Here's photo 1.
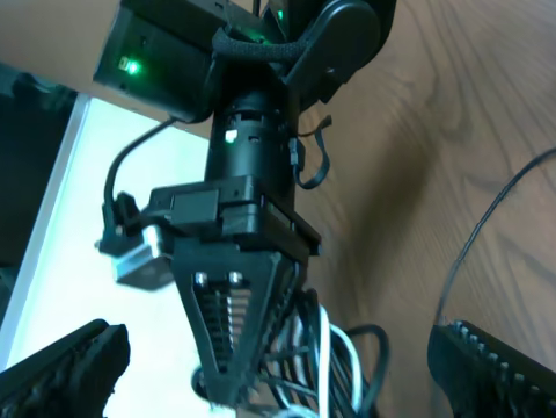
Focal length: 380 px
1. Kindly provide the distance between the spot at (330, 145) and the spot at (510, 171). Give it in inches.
12.6 inches.
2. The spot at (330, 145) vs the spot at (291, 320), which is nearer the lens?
The spot at (291, 320).
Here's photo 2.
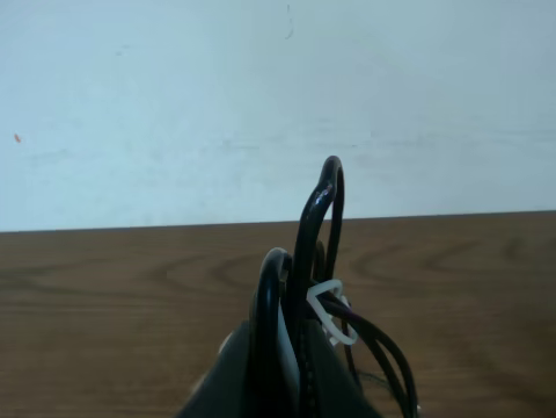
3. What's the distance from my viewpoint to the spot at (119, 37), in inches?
16.8 inches.
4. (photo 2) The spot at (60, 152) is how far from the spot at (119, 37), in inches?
7.4 inches.
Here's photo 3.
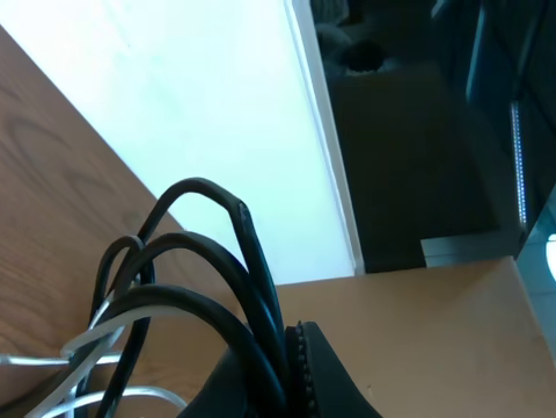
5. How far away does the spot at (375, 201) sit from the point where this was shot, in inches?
35.7 inches.
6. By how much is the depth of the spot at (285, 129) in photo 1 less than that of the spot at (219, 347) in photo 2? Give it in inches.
9.1 inches.
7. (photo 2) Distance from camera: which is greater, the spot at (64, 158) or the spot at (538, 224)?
The spot at (538, 224).
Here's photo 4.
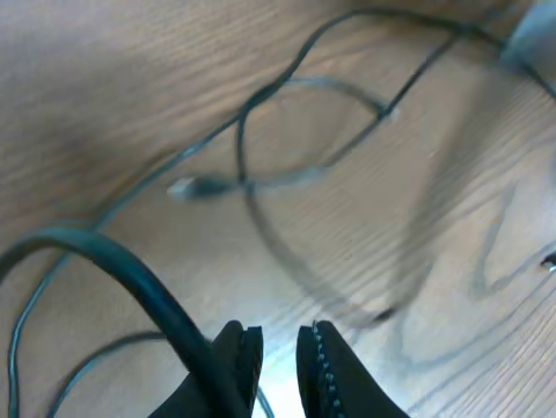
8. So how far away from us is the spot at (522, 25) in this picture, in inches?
15.7 inches.
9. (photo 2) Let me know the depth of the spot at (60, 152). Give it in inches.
20.3 inches.
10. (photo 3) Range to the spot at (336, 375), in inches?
2.6 inches.
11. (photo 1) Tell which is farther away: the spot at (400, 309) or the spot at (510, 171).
The spot at (400, 309).
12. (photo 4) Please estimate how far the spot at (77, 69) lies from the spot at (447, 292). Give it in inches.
13.8 inches.
